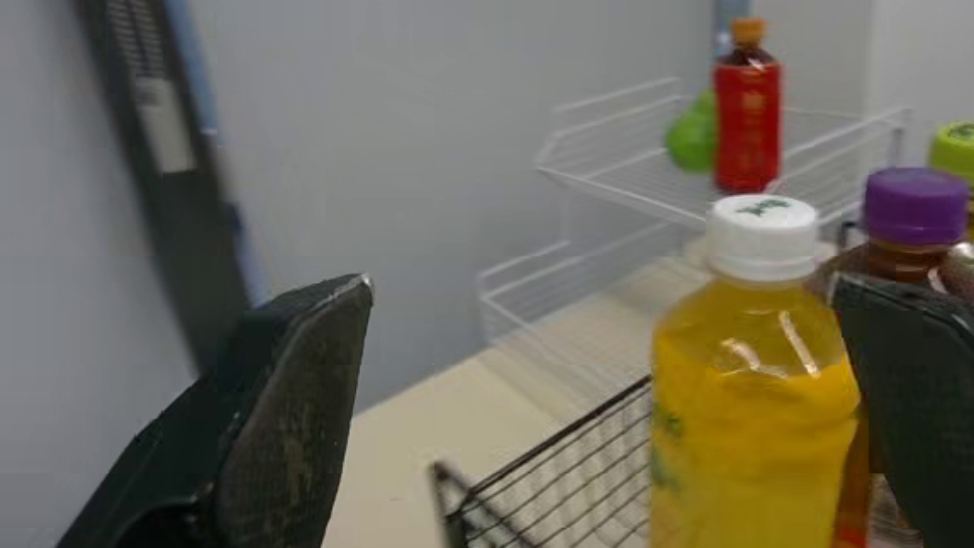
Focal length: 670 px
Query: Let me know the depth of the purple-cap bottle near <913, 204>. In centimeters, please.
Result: Seen from the camera, the purple-cap bottle near <913, 204> lies at a depth of 19.4 cm.
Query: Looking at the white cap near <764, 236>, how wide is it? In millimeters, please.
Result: A grasp on the white cap near <764, 236> requires a jaw opening of about 29 mm.
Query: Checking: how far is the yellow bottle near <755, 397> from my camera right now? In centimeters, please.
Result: In camera coordinates, the yellow bottle near <755, 397> has a depth of 17.8 cm.
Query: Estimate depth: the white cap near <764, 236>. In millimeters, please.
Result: The white cap near <764, 236> sits 176 mm from the camera.
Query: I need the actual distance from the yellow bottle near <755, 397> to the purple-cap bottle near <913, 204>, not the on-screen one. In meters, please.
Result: The segment joining the yellow bottle near <755, 397> and the purple-cap bottle near <913, 204> has a length of 0.075 m.
